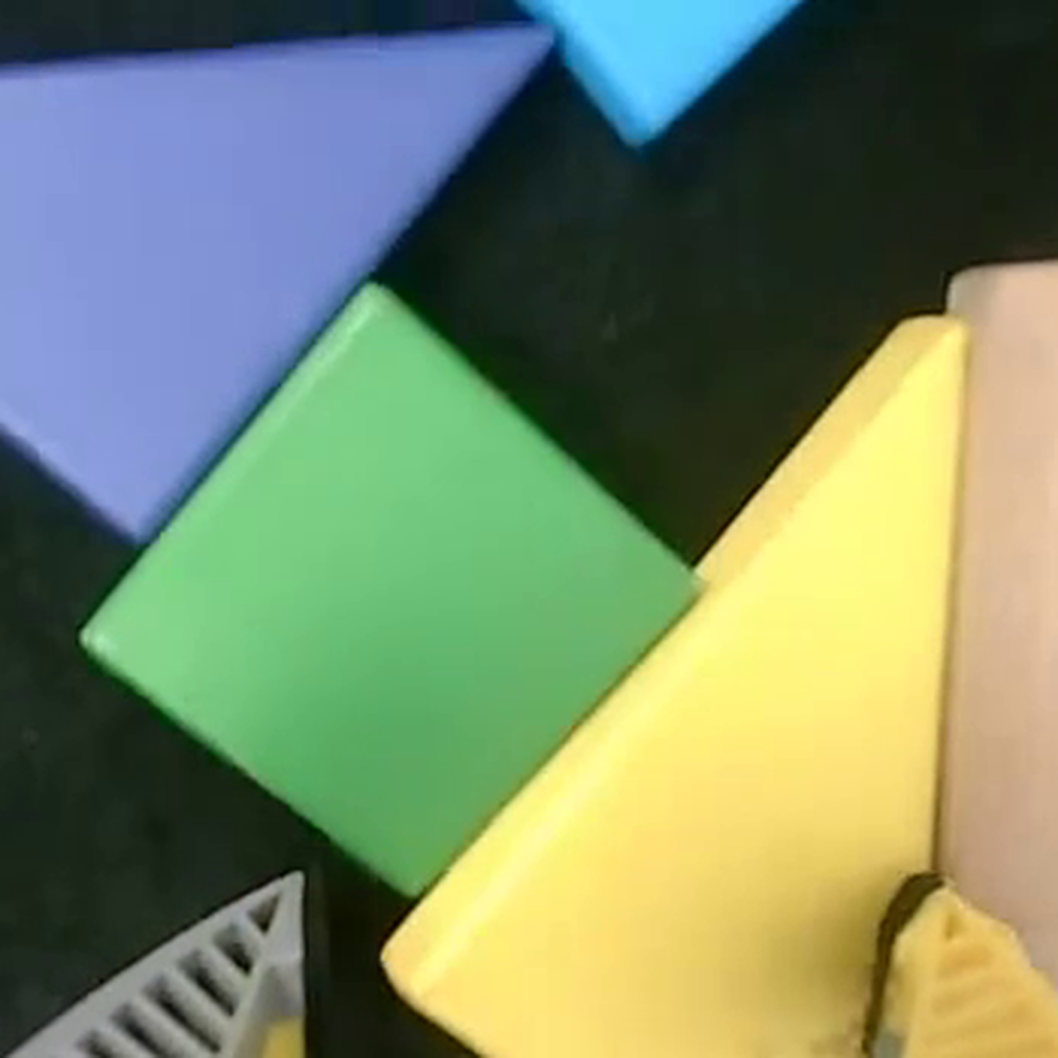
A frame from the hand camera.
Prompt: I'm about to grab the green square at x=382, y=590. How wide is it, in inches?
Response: 1.3 in

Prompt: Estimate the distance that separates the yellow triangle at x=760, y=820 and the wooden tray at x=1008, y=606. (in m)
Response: 0.025 m

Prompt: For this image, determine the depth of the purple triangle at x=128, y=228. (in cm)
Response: 9.7 cm

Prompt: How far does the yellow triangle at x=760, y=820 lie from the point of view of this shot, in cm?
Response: 11.1 cm

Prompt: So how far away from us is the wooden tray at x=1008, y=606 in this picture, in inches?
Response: 4.2 in

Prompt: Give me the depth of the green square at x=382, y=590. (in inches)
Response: 4.0 in

